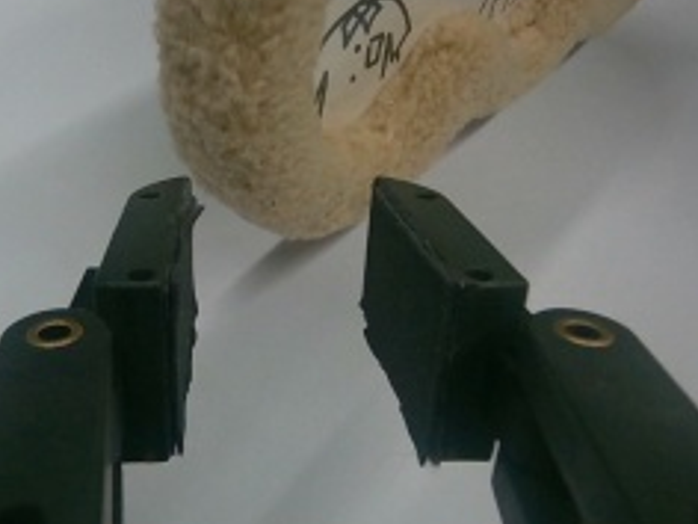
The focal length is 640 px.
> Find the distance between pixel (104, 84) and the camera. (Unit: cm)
It's roughly 22.0cm from the lens.
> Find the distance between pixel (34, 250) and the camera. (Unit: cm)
It's roughly 17.0cm from the lens.
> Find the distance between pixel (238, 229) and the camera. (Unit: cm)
It's roughly 19.7cm from the lens.
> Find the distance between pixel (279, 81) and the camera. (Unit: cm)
It's roughly 13.3cm from the lens.
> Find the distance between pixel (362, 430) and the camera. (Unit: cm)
It's roughly 16.8cm from the lens.
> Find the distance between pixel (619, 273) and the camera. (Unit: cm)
It's roughly 23.2cm from the lens.
